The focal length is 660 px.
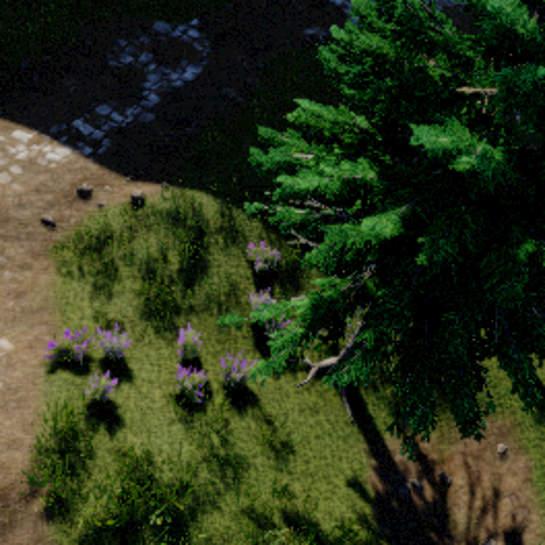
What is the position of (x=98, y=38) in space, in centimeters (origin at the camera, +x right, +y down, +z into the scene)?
(-433, -601, 1712)

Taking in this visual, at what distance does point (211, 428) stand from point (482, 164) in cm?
704

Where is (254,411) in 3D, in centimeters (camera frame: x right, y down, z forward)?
(-21, 233, 1188)

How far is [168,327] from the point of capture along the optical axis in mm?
12744

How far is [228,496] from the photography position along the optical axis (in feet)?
34.5

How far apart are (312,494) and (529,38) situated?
7989 millimetres

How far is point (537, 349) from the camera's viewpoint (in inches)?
344

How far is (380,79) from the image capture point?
6.95 m

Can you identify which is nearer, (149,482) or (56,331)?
(149,482)

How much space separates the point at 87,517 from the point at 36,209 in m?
6.70

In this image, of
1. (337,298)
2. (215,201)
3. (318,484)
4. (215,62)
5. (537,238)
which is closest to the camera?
(537,238)

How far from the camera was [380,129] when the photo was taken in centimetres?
907

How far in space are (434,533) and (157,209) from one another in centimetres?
806

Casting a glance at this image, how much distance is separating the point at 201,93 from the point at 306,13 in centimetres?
428

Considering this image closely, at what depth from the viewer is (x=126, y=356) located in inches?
481

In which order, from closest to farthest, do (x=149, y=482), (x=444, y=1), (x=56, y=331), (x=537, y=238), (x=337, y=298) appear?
(x=537, y=238), (x=337, y=298), (x=149, y=482), (x=56, y=331), (x=444, y=1)

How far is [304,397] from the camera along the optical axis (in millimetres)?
12264

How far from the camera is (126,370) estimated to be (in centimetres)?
1197

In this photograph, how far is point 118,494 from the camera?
10217 mm

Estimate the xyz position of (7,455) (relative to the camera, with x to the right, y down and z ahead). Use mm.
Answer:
(-3608, 2486, 10389)

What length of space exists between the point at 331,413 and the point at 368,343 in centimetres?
484

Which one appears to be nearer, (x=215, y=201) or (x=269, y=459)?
(x=269, y=459)

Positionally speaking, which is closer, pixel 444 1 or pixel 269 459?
pixel 269 459
